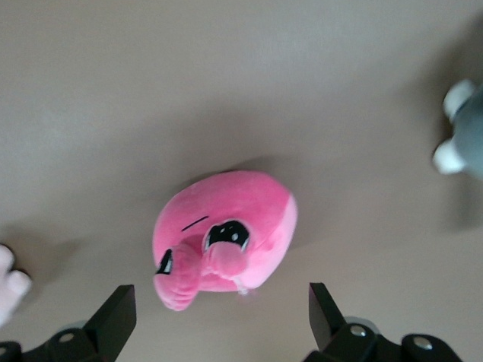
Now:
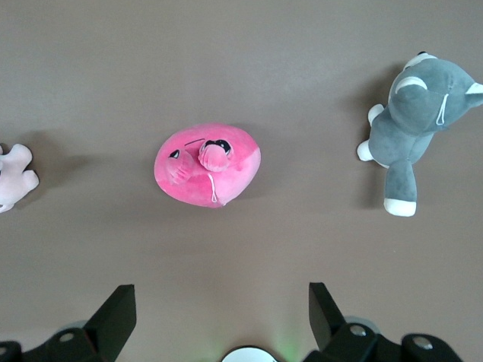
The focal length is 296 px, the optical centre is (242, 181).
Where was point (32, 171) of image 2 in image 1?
[17, 272]
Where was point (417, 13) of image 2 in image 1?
out of view
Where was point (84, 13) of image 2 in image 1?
[12, 63]
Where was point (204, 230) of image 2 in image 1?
[241, 297]
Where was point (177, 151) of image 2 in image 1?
[170, 255]
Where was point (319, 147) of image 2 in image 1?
[377, 165]
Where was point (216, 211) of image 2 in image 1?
hidden
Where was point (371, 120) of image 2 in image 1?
[452, 113]
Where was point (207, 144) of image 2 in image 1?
[211, 240]
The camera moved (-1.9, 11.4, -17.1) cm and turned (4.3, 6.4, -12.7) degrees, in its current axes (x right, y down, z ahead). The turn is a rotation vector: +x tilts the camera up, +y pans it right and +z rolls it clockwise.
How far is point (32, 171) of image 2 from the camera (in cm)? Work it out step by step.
Match in image 1: (17, 272)
Lens distortion: small
With the camera's turn undone = (17, 272) rotated by (-4.3, -6.4, 12.7) degrees = (-66, 245)
Shift in x = -66 − 32 = -98 px
Pixels from centre = -66 − 242 = -308 px
Depth = (focal length × move right − pixels from centre × move ahead) ÷ shift = (296 × (-1.9) − (-308) × (-17.1)) ÷ (-98) = (-562.4 − 5266.8) ÷ (-98) = -5829.2 ÷ (-98) = 59.5 cm
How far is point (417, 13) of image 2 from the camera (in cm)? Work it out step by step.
Match in image 1: out of view, so can't triangulate
Depth by eye ≈ 53.6 cm
